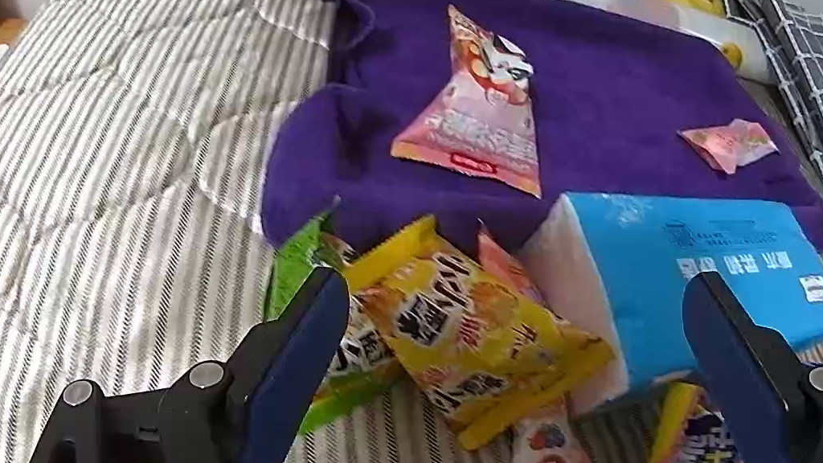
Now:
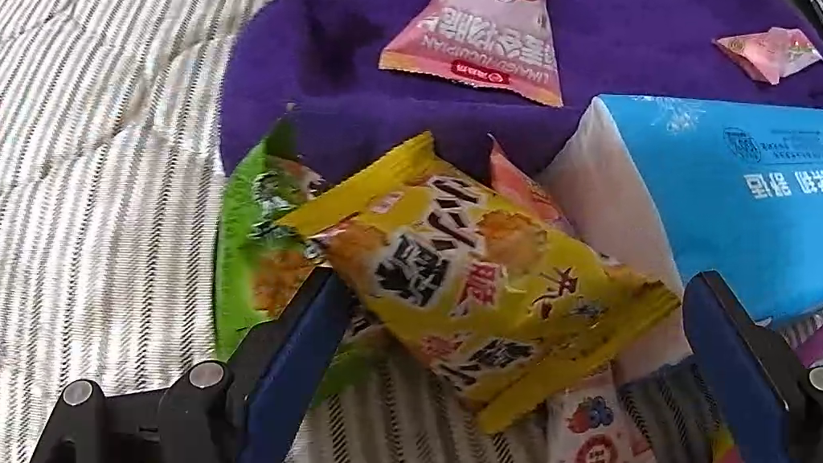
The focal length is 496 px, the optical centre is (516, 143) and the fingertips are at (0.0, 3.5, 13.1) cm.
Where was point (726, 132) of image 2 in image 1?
[667, 224]
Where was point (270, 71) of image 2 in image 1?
[309, 159]
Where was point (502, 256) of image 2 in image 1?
[485, 314]
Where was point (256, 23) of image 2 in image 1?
[295, 116]
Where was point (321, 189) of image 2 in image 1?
[353, 257]
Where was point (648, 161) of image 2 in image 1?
[600, 247]
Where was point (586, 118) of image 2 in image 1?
[554, 210]
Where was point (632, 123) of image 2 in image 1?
[590, 216]
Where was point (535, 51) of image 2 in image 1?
[520, 148]
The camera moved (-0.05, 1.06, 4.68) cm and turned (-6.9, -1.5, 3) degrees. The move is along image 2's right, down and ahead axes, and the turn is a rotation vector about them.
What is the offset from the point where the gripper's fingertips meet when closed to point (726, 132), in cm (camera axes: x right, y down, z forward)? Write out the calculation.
Match in image 1: (667, 224)
Lens distortion: too large to triangulate
Estimated depth ≈ 15.8 cm
Right of the camera ≈ 7.2 cm
Down from the camera ≈ -0.4 cm
Offset = (right, down, depth) - fingertips = (7.2, -0.4, 15.8) - (0.0, 3.5, 13.1) = (7.2, -3.9, 2.7) cm
Between the fingers? no
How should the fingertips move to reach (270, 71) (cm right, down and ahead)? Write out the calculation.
Match in image 1: (309, 159)
Lens distortion: too large to triangulate
Estimated depth ≈ 14.3 cm
Right of the camera ≈ -7.9 cm
Down from the camera ≈ -2.3 cm
Offset = (right, down, depth) - fingertips = (-7.9, -2.3, 14.3) - (0.0, 3.5, 13.1) = (-7.9, -5.8, 1.2) cm
Between the fingers? no
